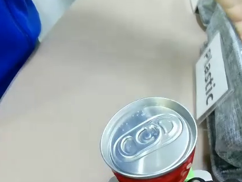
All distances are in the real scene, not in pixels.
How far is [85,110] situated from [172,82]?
0.459 feet

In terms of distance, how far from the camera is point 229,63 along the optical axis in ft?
0.713

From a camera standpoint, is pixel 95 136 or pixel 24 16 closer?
pixel 95 136

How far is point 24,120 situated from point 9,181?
9.1cm

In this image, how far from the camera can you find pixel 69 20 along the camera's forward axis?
1.454 feet

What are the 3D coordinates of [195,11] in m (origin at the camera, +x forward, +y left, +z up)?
(0.476, -0.186, 0.203)

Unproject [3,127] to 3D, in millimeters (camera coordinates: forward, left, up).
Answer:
(261, 169, -49)

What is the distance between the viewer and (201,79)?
292 millimetres

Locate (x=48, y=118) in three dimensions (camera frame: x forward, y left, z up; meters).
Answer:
(0.271, 0.100, -0.037)

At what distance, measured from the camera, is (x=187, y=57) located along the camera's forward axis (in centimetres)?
35.7

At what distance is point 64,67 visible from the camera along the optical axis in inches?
13.32

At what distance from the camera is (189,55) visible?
0.363 metres

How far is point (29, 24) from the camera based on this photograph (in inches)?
13.36

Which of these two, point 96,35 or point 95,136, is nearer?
point 95,136

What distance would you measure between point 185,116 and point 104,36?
0.325m

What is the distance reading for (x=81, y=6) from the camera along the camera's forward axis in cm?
49.0

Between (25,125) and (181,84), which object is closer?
(25,125)

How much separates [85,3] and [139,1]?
140mm

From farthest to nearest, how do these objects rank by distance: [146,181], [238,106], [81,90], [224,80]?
1. [81,90]
2. [224,80]
3. [238,106]
4. [146,181]

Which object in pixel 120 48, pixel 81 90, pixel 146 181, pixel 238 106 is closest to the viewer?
pixel 146 181

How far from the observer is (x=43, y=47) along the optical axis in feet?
1.242

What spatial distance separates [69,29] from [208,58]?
0.929ft

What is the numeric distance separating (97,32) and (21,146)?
0.266 m
